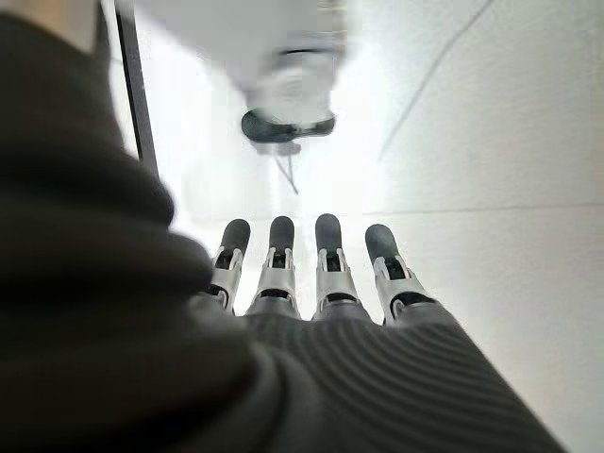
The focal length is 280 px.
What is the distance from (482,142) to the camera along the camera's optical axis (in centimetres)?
45.3

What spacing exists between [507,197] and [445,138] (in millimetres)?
146

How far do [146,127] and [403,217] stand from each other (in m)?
0.480

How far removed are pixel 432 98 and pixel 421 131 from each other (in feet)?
0.171

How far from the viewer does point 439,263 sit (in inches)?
19.92

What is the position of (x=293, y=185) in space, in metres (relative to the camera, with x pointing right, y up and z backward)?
(0.028, 0.081, -0.515)

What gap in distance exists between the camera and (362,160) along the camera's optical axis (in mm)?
489

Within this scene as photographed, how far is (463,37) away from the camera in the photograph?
42.1cm

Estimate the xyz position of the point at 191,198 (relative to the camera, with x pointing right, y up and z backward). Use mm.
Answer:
(-164, 58, -527)

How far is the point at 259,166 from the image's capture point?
0.511 meters

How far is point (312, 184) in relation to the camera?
20.11 inches

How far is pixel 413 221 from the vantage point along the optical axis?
19.56 inches

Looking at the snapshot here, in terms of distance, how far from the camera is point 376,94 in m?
0.460

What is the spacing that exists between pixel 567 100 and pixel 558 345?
1.436 ft

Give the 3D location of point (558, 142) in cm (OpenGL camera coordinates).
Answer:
(44.8, 13.8, -43.5)

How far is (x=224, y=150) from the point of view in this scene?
507 millimetres

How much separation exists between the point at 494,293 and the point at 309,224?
359mm

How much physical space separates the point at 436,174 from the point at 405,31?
9.07 inches
